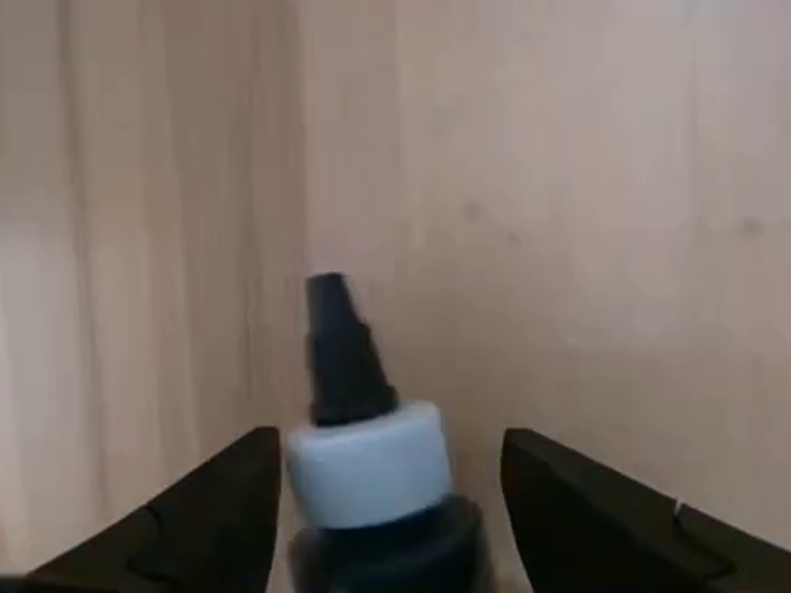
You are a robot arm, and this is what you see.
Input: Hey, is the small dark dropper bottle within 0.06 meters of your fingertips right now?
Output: Yes.
